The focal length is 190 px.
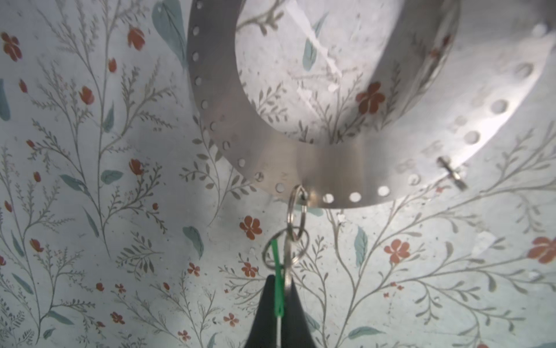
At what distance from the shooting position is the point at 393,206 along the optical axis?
0.115m

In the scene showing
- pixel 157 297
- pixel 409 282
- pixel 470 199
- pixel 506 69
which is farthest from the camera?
pixel 157 297

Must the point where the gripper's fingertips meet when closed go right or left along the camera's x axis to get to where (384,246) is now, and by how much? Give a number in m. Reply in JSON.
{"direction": "right", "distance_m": 0.068}

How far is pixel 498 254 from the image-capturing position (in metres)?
0.111

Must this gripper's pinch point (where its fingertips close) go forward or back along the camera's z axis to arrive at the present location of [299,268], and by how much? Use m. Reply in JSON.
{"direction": "forward", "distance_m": 0.047}

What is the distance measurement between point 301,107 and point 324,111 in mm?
13

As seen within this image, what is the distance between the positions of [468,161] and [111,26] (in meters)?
0.211

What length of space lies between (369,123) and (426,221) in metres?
0.064

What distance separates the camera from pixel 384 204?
115 millimetres

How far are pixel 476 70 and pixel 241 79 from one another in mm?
110

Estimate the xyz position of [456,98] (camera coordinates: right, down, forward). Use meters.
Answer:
(0.081, -0.032, 0.089)

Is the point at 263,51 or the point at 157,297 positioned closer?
the point at 263,51

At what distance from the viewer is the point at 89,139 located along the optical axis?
0.143 m

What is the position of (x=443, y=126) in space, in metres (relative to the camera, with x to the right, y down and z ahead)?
(0.078, -0.021, 0.092)

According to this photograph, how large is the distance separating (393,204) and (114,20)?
0.192 metres

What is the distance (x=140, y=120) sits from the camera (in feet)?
0.428

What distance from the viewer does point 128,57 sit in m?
0.119

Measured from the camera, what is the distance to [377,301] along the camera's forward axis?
13.7cm

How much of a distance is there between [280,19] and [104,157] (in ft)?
0.500

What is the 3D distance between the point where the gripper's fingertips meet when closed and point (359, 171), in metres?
0.070

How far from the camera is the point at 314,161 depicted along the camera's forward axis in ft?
0.359

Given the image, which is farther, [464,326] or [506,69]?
[464,326]

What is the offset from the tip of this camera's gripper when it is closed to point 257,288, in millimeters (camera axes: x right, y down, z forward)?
(-15, 33, 61)

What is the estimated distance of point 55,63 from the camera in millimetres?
130

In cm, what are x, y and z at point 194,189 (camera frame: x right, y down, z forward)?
(-6.0, 1.0, 13.9)

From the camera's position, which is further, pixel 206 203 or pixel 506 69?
pixel 206 203

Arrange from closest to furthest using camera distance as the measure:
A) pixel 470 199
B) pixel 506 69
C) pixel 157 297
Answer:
pixel 506 69 < pixel 470 199 < pixel 157 297
